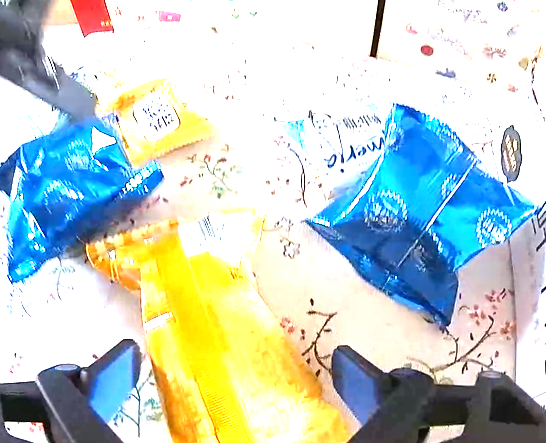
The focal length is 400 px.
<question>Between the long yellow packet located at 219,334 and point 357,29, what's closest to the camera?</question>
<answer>the long yellow packet located at 219,334</answer>
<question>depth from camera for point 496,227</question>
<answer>15.3 centimeters</answer>
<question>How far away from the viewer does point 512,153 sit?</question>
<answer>21.1 centimeters</answer>
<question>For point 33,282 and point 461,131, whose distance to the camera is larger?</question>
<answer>point 461,131</answer>
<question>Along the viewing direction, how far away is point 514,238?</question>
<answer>19.7 centimeters</answer>
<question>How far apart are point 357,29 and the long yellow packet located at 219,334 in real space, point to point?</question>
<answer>27.9 centimeters</answer>
